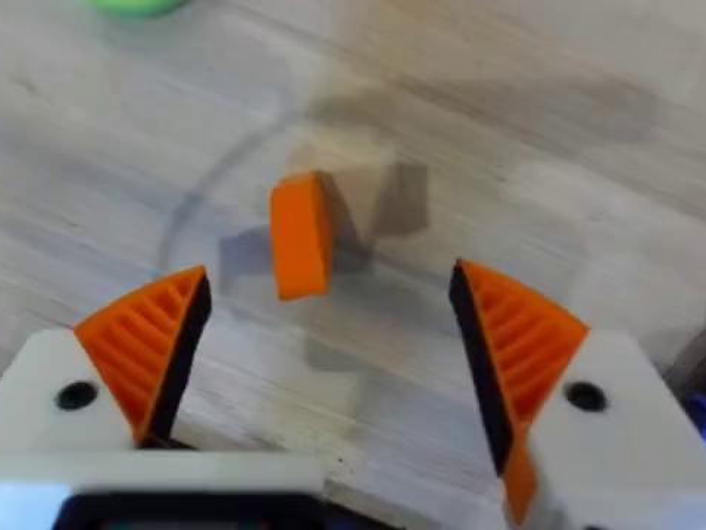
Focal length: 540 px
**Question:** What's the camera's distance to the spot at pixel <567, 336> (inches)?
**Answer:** ~5.8 inches

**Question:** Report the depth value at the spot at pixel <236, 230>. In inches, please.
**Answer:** ~11.6 inches

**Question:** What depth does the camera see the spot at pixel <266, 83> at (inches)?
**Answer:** ~10.8 inches

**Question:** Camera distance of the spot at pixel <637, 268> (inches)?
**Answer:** ~12.0 inches

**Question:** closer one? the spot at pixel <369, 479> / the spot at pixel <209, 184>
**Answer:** The spot at pixel <209, 184>

